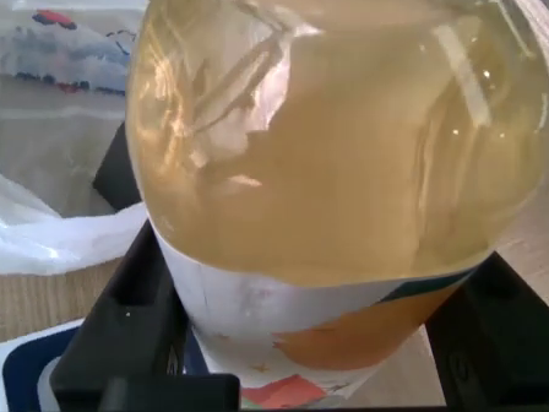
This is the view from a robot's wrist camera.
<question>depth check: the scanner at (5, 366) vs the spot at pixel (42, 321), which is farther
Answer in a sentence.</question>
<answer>The farther one is the spot at pixel (42, 321).</answer>
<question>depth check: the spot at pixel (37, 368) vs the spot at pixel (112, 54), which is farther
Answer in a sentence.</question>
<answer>The farther one is the spot at pixel (112, 54).</answer>
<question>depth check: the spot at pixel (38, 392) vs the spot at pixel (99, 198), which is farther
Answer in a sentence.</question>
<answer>The farther one is the spot at pixel (99, 198).</answer>
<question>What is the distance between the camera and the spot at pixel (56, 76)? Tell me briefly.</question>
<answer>322 millimeters.</answer>
